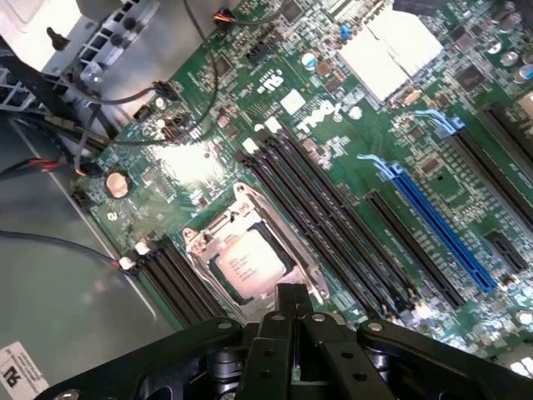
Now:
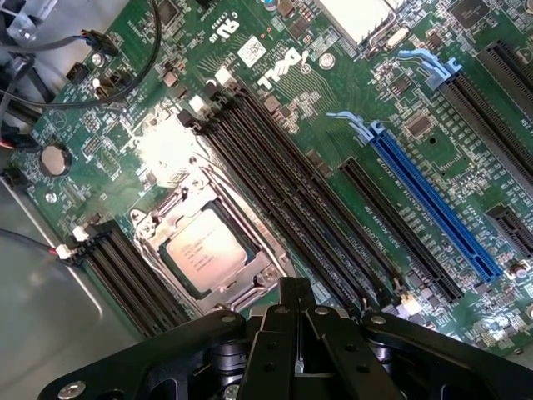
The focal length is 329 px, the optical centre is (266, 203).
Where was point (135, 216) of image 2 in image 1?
[187, 233]
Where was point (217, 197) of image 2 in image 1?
[262, 220]
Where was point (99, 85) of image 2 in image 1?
[164, 125]
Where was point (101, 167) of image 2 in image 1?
[158, 192]
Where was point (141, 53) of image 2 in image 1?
[198, 99]
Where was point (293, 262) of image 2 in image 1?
[324, 274]
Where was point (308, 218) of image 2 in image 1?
[337, 238]
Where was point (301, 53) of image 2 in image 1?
[334, 105]
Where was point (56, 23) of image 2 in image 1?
[121, 70]
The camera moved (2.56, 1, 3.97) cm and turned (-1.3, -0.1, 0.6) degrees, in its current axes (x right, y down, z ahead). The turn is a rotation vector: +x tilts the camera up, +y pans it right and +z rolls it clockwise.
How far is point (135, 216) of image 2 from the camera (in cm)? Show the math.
In image 1: (187, 233)
Lens distortion: small
Corrected for the turn = (187, 233) rotated by (1.3, 0.1, -0.6) degrees = (188, 226)
Shift in x = 188 − 135 = 53 px
Pixels from centre = 188 − 266 = -78 px
Depth = (focal length × move right − pixels from centre × move ahead) / shift = (329 × 2.56 − (-78) × 3.97) / 53 = (842.24 − (-309.66)) / 53 = 1151.9 / 53 = 21.7 cm
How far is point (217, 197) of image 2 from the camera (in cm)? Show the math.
In image 1: (262, 220)
Lens distortion: small
Corrected for the turn = (262, 220) rotated by (1.3, 0.1, -0.6) degrees = (263, 213)
Shift in x = 263 − 217 = 46 px
Pixels from centre = 263 − 266 = -3 px
Depth = (focal length × move right − pixels from centre × move ahead) / shift = (329 × 2.56 − (-3) × 3.97) / 46 = (842.24 − (-11.91)) / 46 = 854.15 / 46 = 18.6 cm
